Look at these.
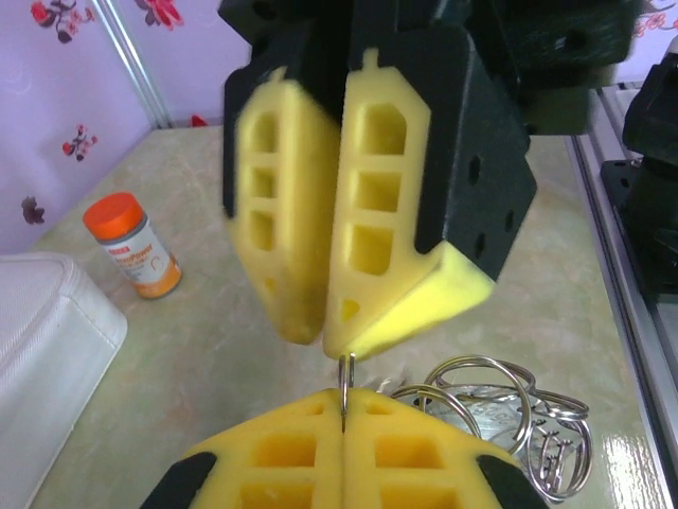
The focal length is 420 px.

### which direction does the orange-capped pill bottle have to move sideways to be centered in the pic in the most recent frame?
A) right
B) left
A

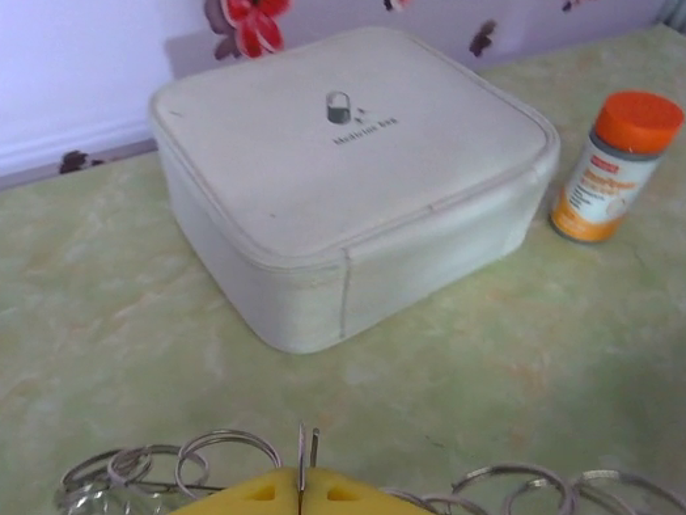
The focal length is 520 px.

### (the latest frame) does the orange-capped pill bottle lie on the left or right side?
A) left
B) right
B

